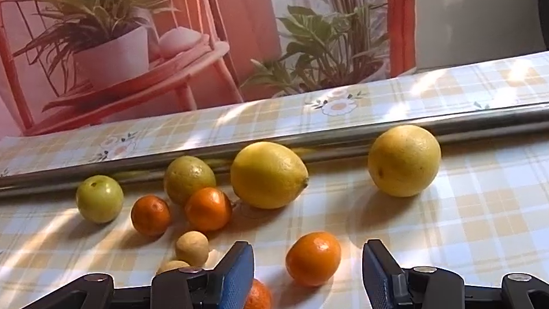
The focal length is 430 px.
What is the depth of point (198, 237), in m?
0.319
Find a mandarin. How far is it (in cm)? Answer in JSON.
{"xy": [313, 258], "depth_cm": 27.6}
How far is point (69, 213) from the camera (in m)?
0.408
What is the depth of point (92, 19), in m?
0.654
